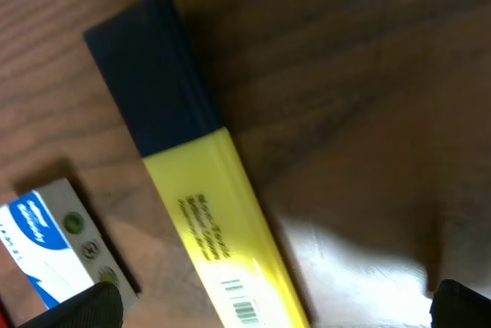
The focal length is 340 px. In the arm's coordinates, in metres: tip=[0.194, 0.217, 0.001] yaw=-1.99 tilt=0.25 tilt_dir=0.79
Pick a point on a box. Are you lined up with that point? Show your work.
Box: pixel (47, 233)
Going straight down, the gripper lands at: (275, 300)
Gap right in the picture ≈ -0.074 m
Gap up in the picture ≈ 0.014 m
Picture right, in the arm's axes = (cos(yaw), sin(yaw)) = (cos(-1.99), sin(-1.99)) = (-0.407, -0.913)
Picture up, in the arm's axes = (-sin(yaw), cos(yaw)) = (0.913, -0.407)
Move = gap right × picture right + gap up × picture up = -0.074 × (-0.407, -0.913) + 0.014 × (0.913, -0.407) = (0.043, 0.062) m
New position = tip + move = (0.194, 0.217) + (0.043, 0.062) = (0.237, 0.279) m
Distance to move = √(0.043² + 0.062²) = 0.075 m
Lined up (within 0.02 m)? 0.075 ≥ 0.02, so no
